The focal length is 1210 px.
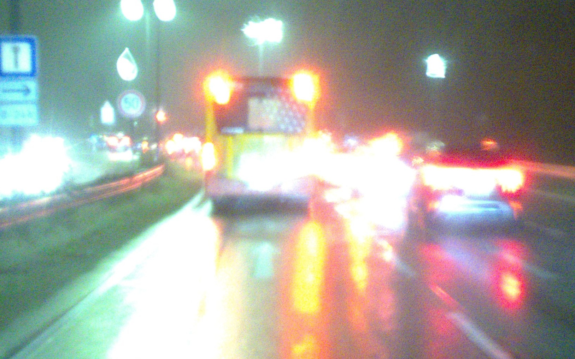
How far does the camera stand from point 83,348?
9.49m

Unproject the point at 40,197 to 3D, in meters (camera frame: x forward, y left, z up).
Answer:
(17.11, 3.49, -0.25)

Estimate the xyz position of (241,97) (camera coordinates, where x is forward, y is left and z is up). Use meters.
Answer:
(27.02, 1.03, 1.82)

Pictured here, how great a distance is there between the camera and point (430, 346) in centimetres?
942

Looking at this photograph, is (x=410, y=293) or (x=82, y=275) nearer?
(x=410, y=293)

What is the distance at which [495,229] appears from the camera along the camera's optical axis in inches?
817

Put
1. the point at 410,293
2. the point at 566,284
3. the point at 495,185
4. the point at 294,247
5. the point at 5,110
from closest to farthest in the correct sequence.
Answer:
the point at 410,293 → the point at 566,284 → the point at 5,110 → the point at 495,185 → the point at 294,247

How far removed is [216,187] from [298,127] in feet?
7.44

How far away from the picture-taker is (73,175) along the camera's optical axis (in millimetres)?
17673

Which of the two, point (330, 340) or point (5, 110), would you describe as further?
point (5, 110)

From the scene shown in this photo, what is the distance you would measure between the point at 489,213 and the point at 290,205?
7337 mm

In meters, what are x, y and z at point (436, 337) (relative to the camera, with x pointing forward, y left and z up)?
(10.08, -1.24, -1.31)

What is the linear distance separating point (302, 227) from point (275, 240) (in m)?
0.68

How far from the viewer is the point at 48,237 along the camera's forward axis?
1679 centimetres

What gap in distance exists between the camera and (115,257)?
54.7 ft

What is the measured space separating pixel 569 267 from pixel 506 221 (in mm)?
4753

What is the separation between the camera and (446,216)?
20798mm

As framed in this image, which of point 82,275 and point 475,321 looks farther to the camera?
point 82,275

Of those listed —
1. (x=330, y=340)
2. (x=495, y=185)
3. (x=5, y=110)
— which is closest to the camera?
(x=330, y=340)

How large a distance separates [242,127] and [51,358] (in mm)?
18241

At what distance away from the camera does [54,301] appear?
11953 millimetres

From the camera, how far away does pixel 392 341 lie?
9.75 metres

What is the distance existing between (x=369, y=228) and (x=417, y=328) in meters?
23.5
